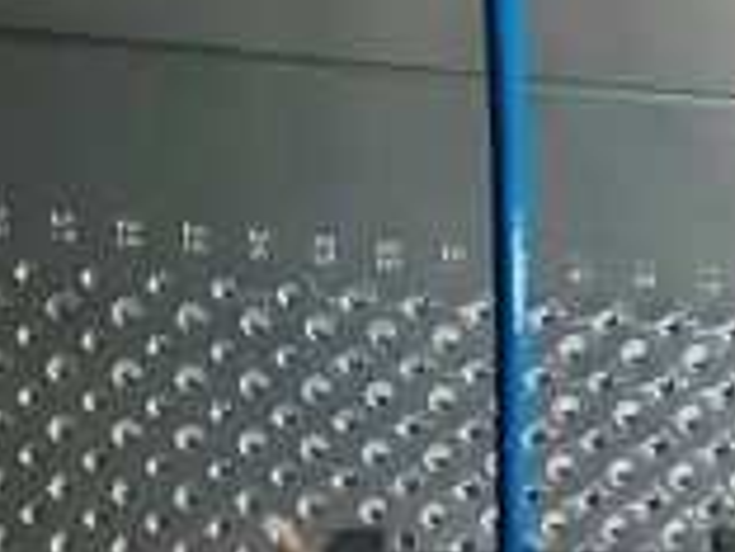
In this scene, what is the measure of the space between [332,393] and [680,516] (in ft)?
0.40

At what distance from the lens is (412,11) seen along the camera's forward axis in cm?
42.7

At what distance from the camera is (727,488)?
44.8 cm

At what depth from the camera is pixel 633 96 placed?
0.42 m

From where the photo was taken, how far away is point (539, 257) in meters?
0.44

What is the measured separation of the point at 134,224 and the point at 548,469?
0.494ft

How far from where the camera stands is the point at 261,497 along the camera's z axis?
0.46m

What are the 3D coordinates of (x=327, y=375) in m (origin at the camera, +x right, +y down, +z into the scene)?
(-0.013, 0.031, 0.454)

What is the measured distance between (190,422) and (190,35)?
0.393ft

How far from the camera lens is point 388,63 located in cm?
43.1

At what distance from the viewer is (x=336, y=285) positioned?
0.45 metres

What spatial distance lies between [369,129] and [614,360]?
0.342 ft

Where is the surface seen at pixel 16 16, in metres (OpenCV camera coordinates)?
(-0.101, -0.075, 0.439)

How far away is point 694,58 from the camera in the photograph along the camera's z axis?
42.1cm

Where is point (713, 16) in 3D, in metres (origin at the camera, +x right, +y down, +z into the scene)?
(0.102, -0.076, 0.418)

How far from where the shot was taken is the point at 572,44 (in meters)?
0.42

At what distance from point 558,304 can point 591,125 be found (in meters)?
0.06

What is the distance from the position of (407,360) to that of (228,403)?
0.196 feet
